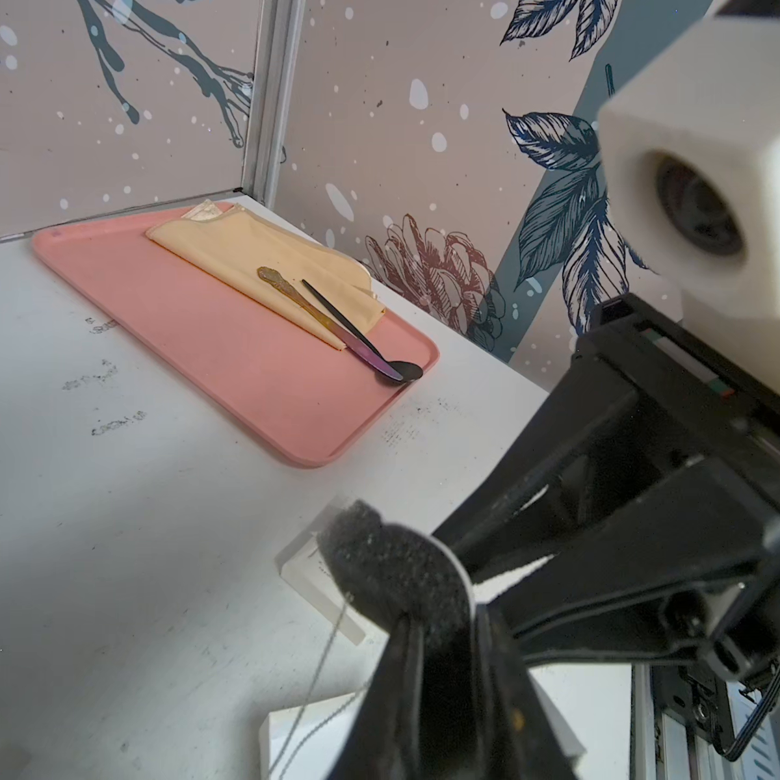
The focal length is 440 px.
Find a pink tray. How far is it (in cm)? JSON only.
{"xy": [303, 394], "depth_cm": 44.8}
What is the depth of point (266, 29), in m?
0.623
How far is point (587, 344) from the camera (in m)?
0.133
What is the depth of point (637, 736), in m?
0.349
